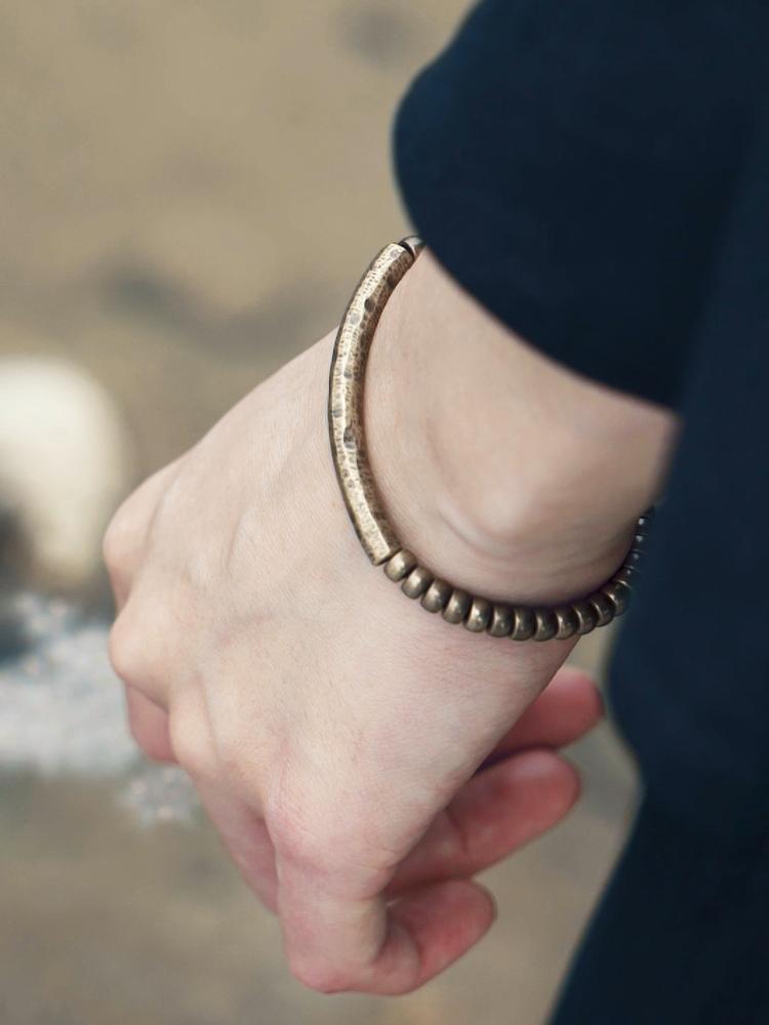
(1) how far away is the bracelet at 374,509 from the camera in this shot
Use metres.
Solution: Looks like 0.333 meters.
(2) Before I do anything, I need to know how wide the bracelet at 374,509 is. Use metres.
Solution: About 0.059 meters, judging by the image.
